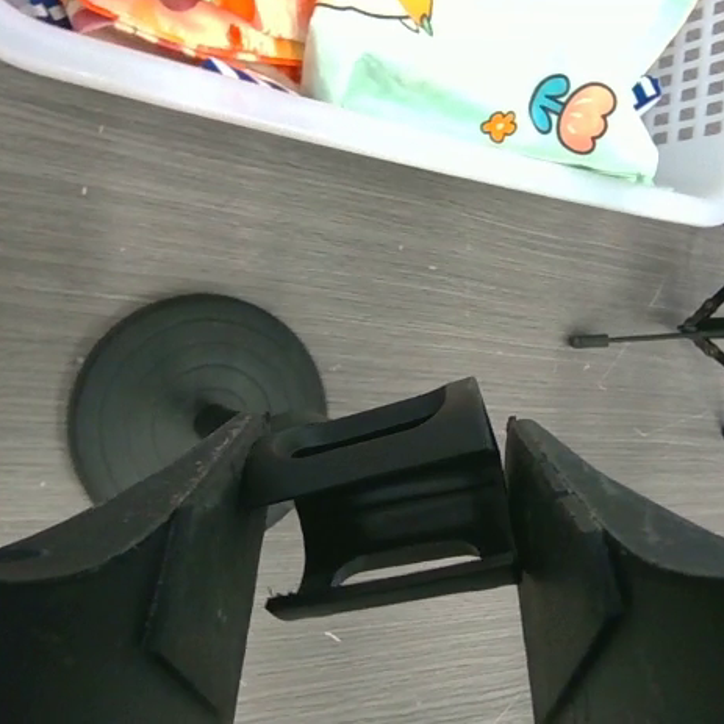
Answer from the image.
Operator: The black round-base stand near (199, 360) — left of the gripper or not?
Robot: yes
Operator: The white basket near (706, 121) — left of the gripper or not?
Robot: no
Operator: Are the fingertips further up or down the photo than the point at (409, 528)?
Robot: up
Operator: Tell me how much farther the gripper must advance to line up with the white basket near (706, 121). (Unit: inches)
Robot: 8.9 inches
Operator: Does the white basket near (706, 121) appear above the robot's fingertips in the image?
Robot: yes
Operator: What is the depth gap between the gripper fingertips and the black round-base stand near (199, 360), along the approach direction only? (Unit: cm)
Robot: 10.5 centimetres
